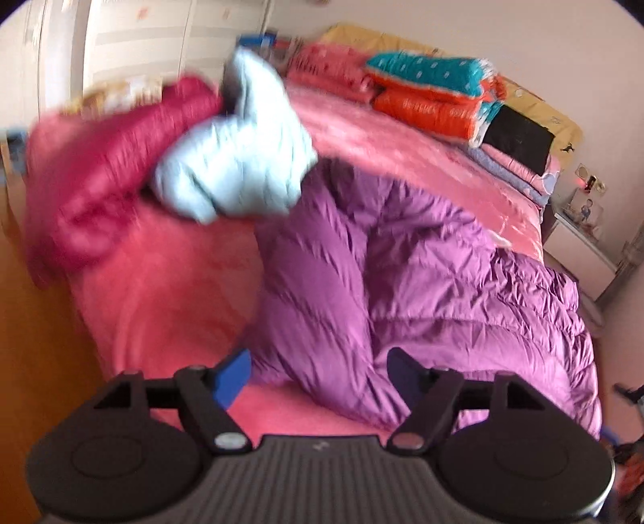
### What's the straight distance from the surface at [502, 58] over to the surface at [461, 315]? Answer in inches.
76.1in

### What's the straight distance from the surface at [455, 248] over to the surface at [514, 201]? Answer in inches.
41.6in

### What's the straight distance from the surface at [299, 473] over to the surface at [413, 68]? Answer in inches.
61.4in

